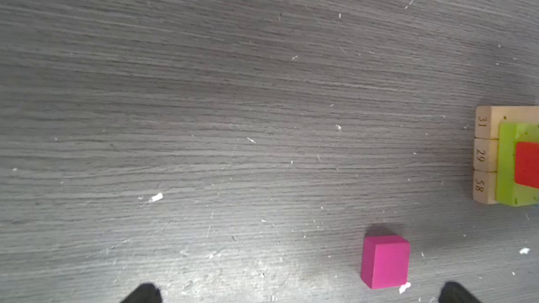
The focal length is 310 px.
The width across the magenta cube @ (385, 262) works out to 0.034m.
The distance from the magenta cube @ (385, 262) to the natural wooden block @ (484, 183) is 0.105m.
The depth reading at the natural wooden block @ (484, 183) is 0.246m.
